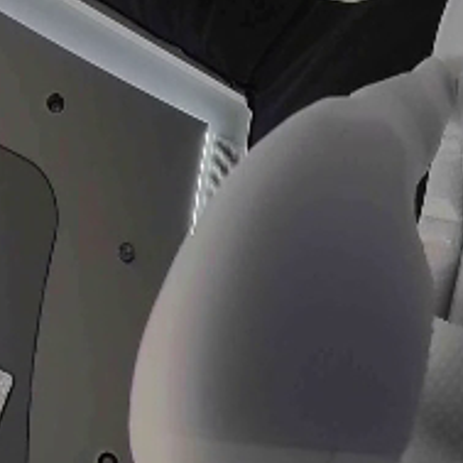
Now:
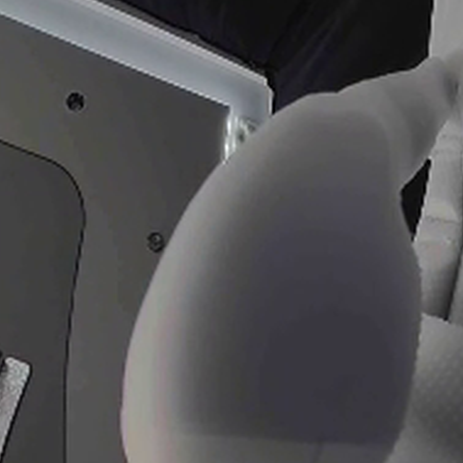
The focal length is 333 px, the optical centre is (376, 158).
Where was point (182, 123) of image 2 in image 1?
[159, 136]
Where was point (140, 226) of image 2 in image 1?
[112, 236]
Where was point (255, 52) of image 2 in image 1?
[237, 72]
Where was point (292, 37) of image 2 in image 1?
[273, 62]
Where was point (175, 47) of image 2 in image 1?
[157, 59]
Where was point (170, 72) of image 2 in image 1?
[151, 83]
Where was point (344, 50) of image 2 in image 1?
[322, 83]
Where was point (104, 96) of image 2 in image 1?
[84, 101]
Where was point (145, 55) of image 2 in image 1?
[128, 63]
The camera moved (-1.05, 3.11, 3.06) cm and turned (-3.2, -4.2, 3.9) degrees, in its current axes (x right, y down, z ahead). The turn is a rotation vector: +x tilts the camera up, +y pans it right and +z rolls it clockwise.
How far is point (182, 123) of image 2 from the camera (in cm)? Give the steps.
Same point in image 1: (159, 136)
Lens distortion: too large to triangulate
Estimated depth ≈ 120.1 cm
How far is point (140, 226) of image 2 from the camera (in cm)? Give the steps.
Same point in image 1: (112, 236)
Lens distortion: too large to triangulate
Estimated depth ≈ 97.8 cm
